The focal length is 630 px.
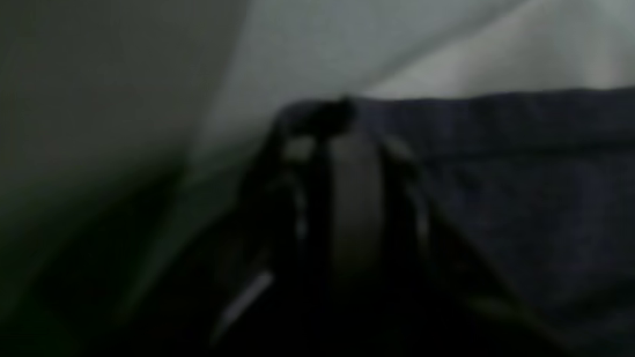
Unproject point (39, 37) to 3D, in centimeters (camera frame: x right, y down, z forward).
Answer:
(-9.4, -4.8, 21.9)

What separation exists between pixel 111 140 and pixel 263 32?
7.0cm

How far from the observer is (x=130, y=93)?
0.727ft

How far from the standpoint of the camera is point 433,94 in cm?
25.5

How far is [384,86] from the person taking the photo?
25.0 cm

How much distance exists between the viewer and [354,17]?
256 mm

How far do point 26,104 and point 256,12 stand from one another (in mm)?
89

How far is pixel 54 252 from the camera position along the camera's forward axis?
0.20 m

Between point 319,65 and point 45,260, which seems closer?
point 45,260

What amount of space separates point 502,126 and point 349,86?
0.07 meters

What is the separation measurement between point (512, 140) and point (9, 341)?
19.7cm

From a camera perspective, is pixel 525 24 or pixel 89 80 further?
pixel 525 24

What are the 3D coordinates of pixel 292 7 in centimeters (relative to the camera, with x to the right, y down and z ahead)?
(-1.0, -6.6, 24.9)

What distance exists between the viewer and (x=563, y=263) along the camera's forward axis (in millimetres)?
246

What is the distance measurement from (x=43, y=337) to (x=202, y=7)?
0.422ft

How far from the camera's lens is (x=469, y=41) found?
26.7cm

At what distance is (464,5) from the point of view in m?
0.27

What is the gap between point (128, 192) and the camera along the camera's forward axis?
0.21m

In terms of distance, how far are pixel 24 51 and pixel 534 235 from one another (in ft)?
0.65

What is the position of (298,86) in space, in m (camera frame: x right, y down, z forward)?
(-0.007, -0.035, 0.240)

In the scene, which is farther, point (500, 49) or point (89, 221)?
point (500, 49)
